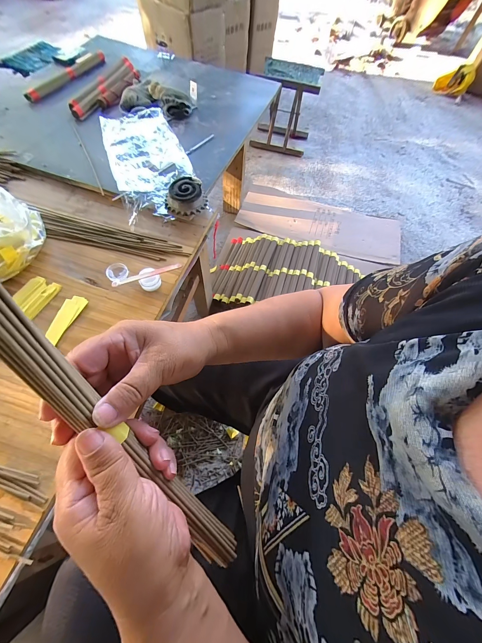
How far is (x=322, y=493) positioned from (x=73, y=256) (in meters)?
0.549

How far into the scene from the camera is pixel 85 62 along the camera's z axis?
2.540 ft

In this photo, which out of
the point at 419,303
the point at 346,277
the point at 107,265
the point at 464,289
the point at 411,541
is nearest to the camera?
the point at 411,541

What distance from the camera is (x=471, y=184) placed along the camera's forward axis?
1.334m

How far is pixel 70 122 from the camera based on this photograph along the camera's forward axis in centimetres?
64.5

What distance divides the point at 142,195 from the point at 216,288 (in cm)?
43.5

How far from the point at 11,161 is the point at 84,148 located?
15.8cm

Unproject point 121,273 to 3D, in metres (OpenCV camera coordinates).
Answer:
(-0.224, -0.090, 0.470)

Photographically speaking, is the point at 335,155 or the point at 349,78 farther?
the point at 349,78

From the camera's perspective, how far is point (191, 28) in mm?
1272

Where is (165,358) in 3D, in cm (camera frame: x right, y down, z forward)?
(-5.6, 2.7, 18.6)

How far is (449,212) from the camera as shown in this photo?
1221 mm

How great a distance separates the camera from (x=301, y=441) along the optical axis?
0.215 m

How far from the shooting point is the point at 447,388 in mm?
134

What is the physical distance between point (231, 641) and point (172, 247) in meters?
0.511

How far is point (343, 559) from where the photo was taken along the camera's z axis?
14.6 centimetres

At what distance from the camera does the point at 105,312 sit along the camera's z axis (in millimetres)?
433

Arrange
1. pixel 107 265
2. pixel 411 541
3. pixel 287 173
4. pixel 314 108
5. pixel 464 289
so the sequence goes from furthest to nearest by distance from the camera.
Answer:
pixel 314 108, pixel 287 173, pixel 107 265, pixel 464 289, pixel 411 541

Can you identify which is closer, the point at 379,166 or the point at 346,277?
the point at 346,277

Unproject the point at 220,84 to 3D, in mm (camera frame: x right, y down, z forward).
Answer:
(-64, -738, 783)

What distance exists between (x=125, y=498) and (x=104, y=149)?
0.716 m

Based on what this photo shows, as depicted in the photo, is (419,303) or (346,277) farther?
(346,277)

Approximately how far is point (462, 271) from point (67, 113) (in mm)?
921
